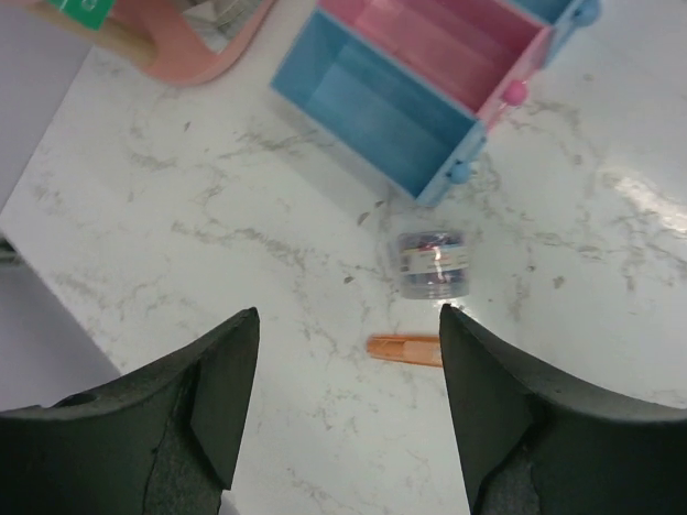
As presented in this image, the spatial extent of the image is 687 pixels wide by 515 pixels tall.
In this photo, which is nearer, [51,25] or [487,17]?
[487,17]

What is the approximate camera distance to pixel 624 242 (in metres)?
0.35

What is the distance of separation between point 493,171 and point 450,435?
0.25 metres

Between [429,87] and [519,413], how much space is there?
0.29 meters

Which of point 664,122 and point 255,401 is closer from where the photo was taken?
point 664,122

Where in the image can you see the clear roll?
(432, 263)

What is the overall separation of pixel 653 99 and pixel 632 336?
0.19 m

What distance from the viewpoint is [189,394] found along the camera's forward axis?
89 millimetres

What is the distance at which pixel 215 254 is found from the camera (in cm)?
47.7

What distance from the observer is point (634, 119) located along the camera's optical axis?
340 mm

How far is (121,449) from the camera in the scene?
0.208 ft

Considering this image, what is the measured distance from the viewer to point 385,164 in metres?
0.40

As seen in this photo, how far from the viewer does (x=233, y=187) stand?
1.525ft

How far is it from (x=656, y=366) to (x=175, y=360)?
15.28 inches

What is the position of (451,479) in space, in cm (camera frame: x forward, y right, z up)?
(40.3, 10.3, -21.1)

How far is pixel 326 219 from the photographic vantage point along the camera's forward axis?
43.2 cm

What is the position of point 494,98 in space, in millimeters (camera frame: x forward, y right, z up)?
(306, 108, 114)

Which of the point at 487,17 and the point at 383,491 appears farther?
the point at 383,491
